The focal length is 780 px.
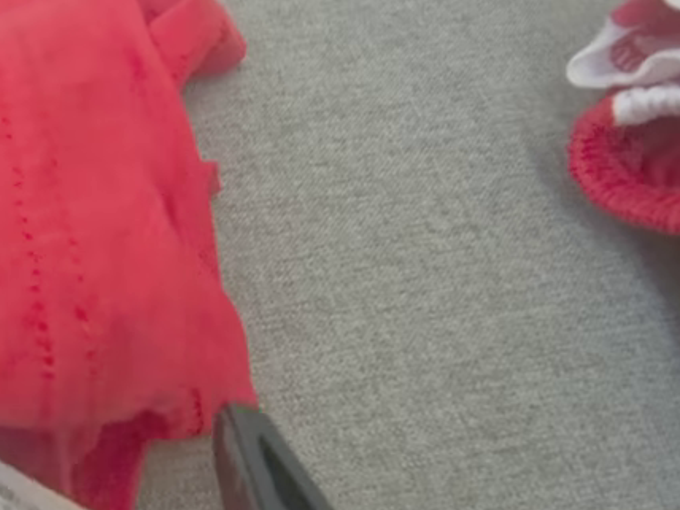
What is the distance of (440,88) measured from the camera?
0.205 metres

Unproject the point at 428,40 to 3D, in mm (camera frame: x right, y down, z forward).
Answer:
(19, -50, 215)

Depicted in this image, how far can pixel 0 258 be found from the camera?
0.103 metres

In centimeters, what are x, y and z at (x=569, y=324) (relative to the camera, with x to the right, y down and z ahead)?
(4.3, 1.4, 17.0)

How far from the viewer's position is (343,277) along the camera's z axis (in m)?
0.167

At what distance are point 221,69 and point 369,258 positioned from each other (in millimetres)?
61

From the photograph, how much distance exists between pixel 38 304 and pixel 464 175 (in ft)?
0.365

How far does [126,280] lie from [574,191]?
0.114 m

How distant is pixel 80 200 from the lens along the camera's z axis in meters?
0.112

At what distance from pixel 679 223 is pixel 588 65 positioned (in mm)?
43

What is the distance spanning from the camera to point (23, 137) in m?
0.114

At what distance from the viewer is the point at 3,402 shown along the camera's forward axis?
9.6 cm

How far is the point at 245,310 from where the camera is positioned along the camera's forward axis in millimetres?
159

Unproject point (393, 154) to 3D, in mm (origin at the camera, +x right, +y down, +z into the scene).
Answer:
(10, -21, 190)

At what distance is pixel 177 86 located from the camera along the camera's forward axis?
160 millimetres

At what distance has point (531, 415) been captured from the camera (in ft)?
0.513

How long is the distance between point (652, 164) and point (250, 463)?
0.117 m

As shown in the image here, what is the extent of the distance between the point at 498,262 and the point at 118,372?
3.63 inches
